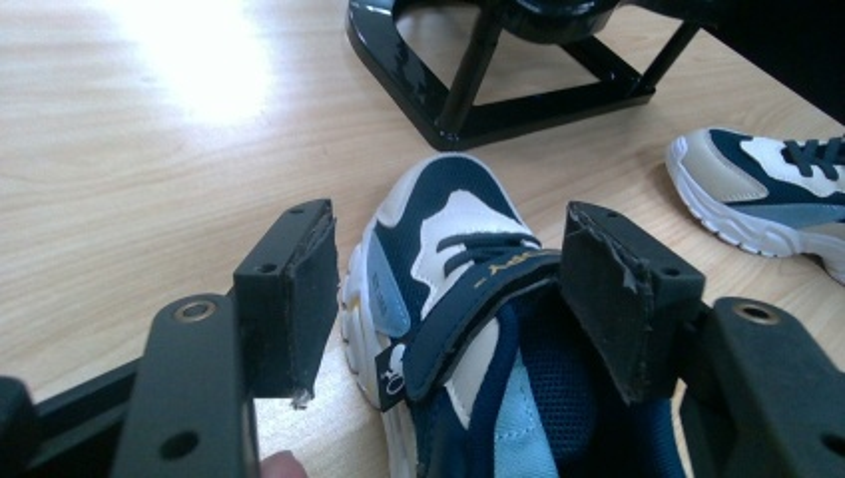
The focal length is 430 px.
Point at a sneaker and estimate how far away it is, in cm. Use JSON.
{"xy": [762, 184], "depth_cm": 29.0}
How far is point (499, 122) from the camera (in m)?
0.31
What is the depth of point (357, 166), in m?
0.26
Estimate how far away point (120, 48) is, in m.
0.27
